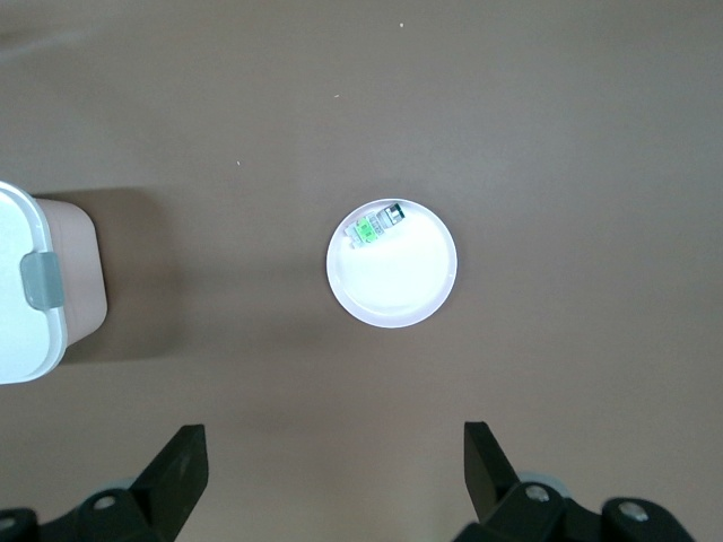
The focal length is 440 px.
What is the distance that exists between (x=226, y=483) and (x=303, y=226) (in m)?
0.430

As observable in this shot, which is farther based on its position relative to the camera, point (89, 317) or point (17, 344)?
point (89, 317)

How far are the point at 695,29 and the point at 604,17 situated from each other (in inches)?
4.77

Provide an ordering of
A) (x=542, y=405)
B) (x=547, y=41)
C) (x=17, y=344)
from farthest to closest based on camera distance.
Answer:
(x=542, y=405), (x=547, y=41), (x=17, y=344)

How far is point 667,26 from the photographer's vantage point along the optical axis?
0.583 meters

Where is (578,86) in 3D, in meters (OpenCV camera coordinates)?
(0.296, -0.257, 0.597)

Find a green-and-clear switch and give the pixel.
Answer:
[376, 226]

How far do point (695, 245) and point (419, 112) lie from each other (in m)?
0.441

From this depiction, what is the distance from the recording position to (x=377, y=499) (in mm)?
692

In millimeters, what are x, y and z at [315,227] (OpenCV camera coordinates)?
(-70, -65, 632)

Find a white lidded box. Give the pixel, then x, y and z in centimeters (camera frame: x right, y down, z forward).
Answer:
[17, 339], at (-40.3, 7.7, 50.3)

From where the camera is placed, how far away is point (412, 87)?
60.1cm

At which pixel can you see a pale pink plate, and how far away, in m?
[395,288], 0.638 m

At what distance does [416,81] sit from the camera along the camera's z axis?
23.62 inches

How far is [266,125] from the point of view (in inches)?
24.12

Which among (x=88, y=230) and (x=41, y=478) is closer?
(x=88, y=230)

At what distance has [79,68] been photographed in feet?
1.990

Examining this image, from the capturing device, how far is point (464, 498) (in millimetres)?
688

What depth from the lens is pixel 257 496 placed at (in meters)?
0.695

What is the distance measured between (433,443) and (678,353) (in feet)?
1.282
